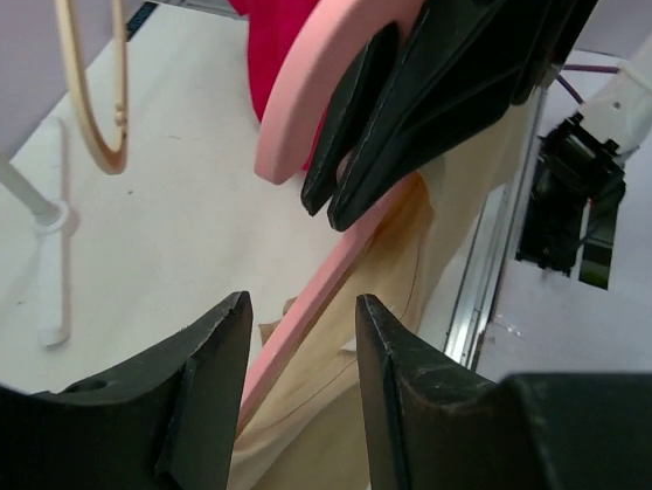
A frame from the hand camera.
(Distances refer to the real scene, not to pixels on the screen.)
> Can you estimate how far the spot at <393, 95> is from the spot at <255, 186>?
About 21.4 in
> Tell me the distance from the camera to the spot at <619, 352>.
About 20.8 in
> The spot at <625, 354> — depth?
About 20.8 in
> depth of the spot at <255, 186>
About 26.0 in
